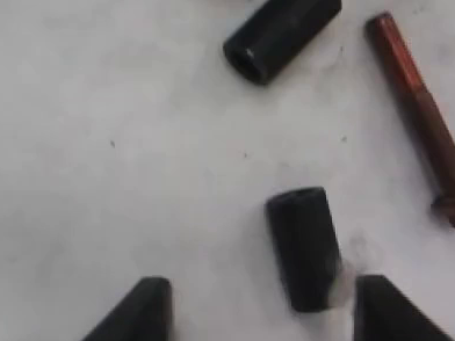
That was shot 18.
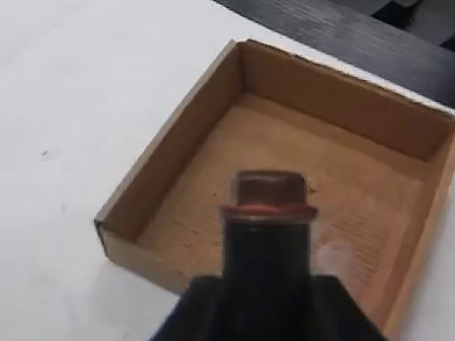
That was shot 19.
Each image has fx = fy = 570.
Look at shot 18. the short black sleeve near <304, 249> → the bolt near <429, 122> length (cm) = 6
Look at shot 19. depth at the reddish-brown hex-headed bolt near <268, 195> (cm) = 11
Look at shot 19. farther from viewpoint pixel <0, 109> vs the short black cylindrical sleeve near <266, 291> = pixel <0, 109>
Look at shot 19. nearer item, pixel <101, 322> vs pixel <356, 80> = pixel <101, 322>
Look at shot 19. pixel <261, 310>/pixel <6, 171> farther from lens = pixel <6, 171>
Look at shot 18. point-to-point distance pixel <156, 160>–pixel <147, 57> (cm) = 3
